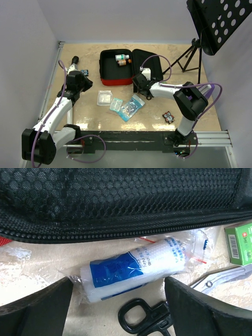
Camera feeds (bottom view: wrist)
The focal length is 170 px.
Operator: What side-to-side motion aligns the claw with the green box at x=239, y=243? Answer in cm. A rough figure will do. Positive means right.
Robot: 11
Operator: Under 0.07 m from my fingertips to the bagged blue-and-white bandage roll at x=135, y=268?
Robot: Yes.
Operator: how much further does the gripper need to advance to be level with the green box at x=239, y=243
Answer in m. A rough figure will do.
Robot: 0.02
